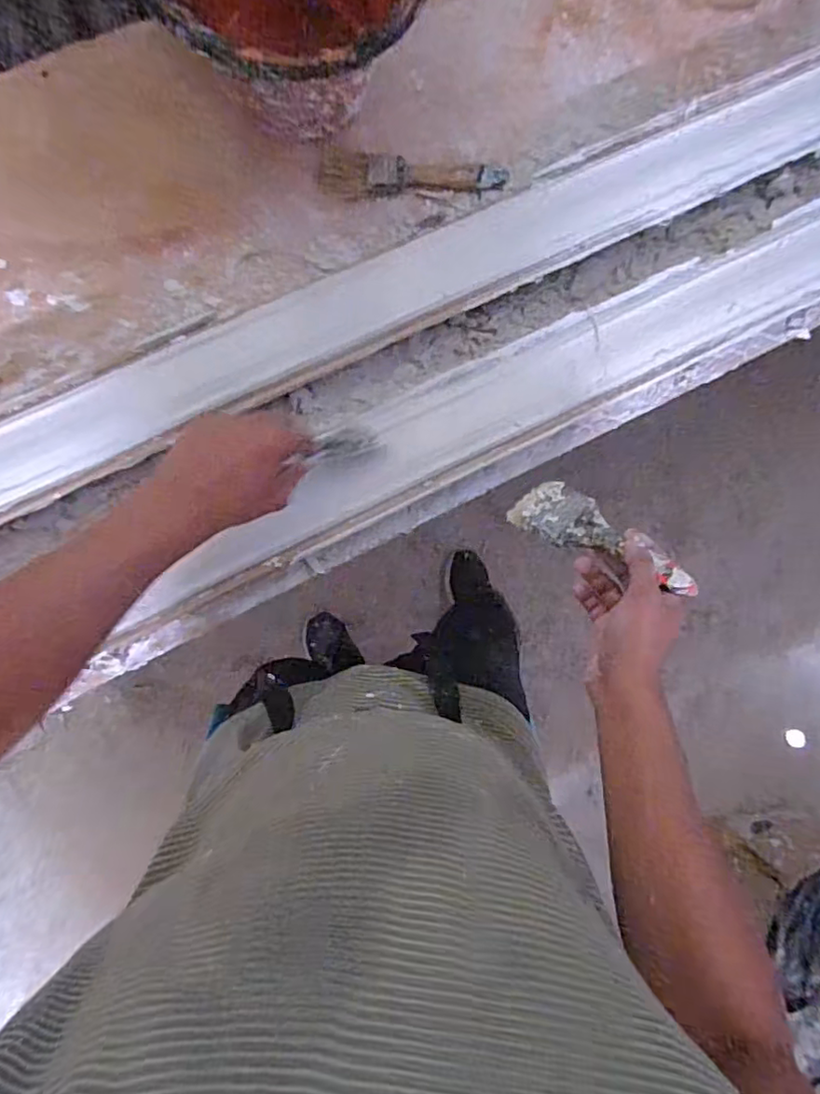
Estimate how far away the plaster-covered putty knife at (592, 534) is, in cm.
54.9
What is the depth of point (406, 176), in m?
0.64
